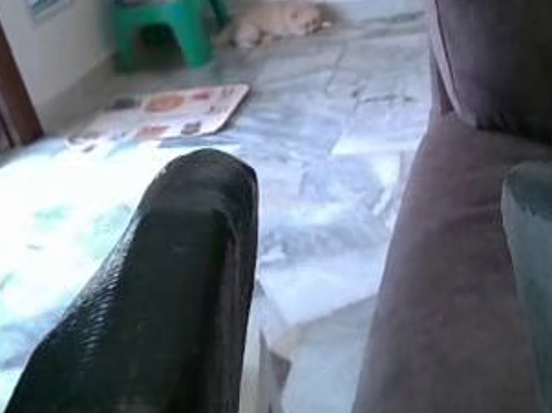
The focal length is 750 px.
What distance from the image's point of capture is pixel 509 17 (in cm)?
60.0

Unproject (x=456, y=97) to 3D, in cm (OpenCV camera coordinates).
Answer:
(17.1, -10.3, 67.9)

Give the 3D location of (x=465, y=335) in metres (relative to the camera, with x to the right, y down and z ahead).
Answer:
(0.112, 0.075, 0.434)

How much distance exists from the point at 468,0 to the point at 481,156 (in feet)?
0.452

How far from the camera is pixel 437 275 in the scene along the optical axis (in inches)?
19.70

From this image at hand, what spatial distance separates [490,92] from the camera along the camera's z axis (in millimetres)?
635

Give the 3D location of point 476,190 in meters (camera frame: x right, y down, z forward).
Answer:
(0.160, -0.013, 0.577)

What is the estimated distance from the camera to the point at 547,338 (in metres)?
0.084

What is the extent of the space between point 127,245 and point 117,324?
0.011m

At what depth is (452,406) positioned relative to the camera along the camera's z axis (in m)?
0.389

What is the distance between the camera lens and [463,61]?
0.647m

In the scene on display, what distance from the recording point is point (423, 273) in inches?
20.15

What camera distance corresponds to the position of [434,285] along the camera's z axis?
49.2cm

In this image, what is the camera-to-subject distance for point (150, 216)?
0.078 m
